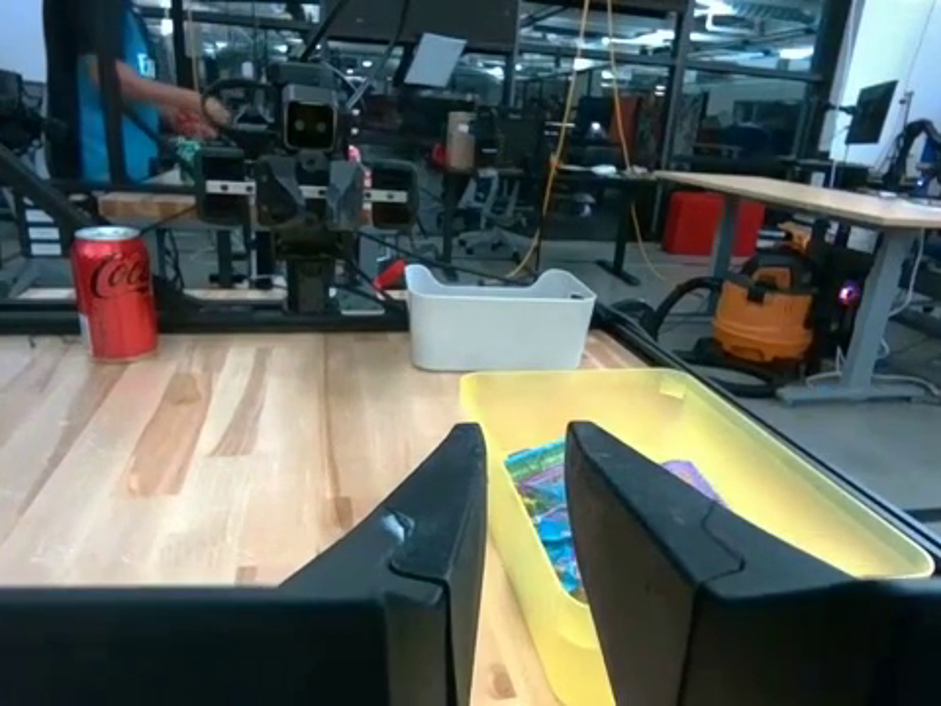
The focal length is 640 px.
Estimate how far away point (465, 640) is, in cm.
7.2
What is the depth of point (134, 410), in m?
0.53
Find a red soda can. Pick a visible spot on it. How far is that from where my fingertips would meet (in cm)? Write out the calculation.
Where the fingertips would meet: at (542, 459), depth ≈ 10.9 cm
Red soda can: at (110, 248), depth ≈ 57.4 cm
Ahead = object depth − fingertip depth = 57.4 − 10.9 = 46.5 cm
Right of the fingertips ≈ -34.4 cm
Down from the fingertips ≈ -11.0 cm
Distance = √(ahead² + right² + down²) = √(46.5² + (-34.4)² + (-11.0)²) = 58.9 cm
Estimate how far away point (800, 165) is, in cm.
435.1
